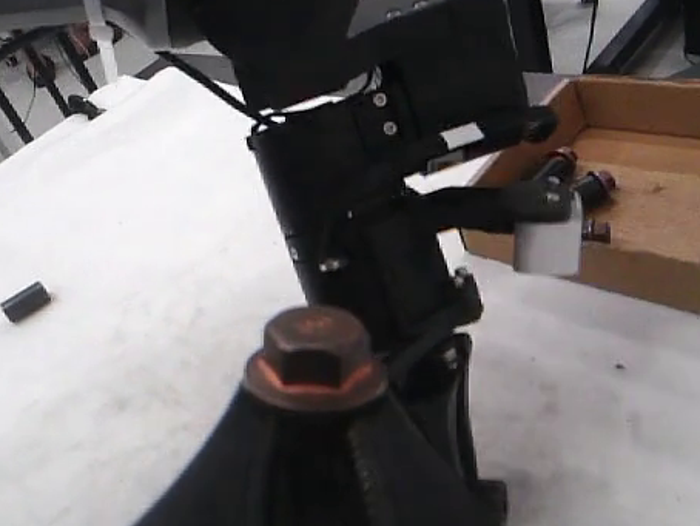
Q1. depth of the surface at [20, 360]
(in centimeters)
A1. about 53.6 centimeters

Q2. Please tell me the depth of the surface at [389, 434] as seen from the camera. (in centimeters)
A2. about 9.8 centimeters

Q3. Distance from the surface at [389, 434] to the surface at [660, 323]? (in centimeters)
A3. about 33.6 centimeters

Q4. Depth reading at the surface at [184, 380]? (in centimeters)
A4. about 46.9 centimeters

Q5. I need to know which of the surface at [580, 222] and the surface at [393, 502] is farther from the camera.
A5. the surface at [580, 222]

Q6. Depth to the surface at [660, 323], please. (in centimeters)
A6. about 39.8 centimeters

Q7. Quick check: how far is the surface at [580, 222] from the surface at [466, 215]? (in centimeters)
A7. about 4.1 centimeters

